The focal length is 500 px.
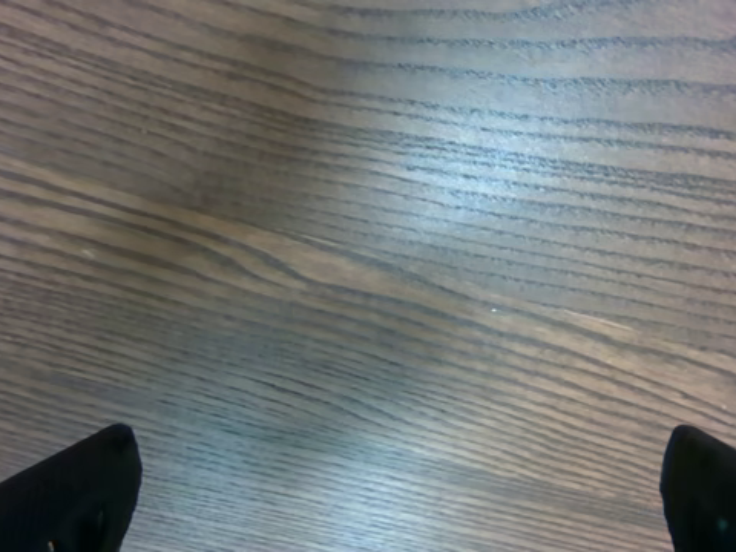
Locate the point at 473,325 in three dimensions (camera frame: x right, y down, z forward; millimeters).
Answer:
(40, 19, 187)

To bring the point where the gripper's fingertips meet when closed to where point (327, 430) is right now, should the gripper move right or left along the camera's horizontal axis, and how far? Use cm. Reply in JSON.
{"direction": "left", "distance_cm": 2.0}

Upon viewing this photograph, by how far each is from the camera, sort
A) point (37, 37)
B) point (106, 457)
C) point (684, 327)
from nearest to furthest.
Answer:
point (106, 457), point (37, 37), point (684, 327)

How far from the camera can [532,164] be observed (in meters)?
0.175

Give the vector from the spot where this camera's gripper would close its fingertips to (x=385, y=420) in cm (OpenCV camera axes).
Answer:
(0.3, 2.3, 9.9)

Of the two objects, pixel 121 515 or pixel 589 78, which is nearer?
pixel 121 515

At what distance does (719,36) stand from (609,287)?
0.315ft

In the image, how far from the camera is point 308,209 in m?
0.176

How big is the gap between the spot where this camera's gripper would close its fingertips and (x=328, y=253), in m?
0.096

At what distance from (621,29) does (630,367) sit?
0.413ft

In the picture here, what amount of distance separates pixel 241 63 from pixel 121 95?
1.59 inches

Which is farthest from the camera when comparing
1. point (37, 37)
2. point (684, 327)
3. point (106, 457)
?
point (684, 327)

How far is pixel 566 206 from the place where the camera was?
0.585 ft

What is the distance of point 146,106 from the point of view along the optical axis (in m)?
0.168

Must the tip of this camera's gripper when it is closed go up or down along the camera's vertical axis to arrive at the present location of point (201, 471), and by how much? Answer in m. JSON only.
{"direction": "down", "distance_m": 0.042}

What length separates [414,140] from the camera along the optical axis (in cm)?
17.2

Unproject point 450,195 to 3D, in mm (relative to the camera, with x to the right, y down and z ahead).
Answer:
(29, -29, 176)

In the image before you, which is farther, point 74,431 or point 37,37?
point 74,431

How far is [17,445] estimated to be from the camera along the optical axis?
192mm

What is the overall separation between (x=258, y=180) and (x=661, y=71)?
14.7 centimetres

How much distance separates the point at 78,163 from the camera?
0.171 meters

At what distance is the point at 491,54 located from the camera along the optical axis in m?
0.167

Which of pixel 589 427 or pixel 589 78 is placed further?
pixel 589 427

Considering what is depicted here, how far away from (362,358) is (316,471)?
5.1cm

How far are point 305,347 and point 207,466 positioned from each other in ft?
0.205

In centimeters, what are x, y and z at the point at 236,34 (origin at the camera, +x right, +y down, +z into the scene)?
(-4.2, -7.8, 16.4)

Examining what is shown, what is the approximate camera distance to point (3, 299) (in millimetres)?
180
